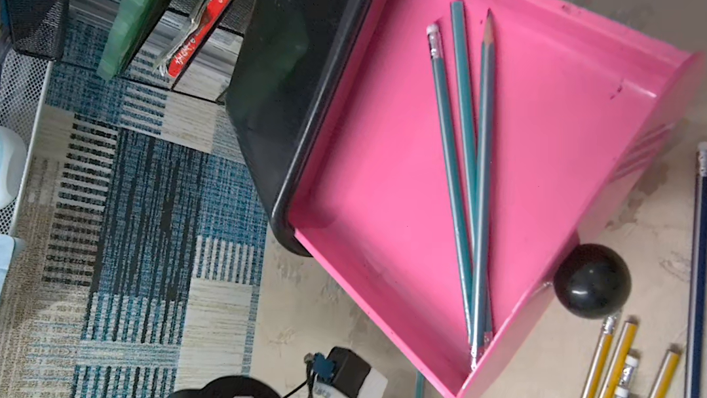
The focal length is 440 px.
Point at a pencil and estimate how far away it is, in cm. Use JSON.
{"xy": [431, 32], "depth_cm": 25.8}
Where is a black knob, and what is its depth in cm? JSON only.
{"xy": [593, 275], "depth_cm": 18.6}
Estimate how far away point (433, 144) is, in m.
0.266
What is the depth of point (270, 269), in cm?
75.7
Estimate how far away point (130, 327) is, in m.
0.719
